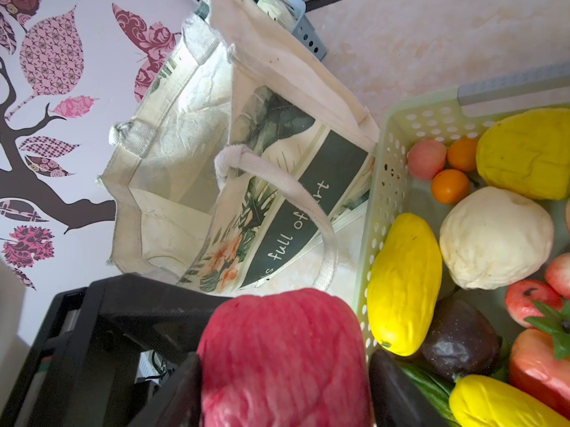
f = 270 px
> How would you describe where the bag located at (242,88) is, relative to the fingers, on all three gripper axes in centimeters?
2.6 to the left, 7.7 up, 13.2 forward
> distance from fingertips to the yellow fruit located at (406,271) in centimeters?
16.0
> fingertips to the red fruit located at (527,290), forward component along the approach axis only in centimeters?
9.4
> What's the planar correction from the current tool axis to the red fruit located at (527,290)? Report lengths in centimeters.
18.8 to the right, 5.4 down
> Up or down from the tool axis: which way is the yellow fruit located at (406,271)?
down
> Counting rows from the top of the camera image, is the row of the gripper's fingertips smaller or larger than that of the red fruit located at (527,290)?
larger
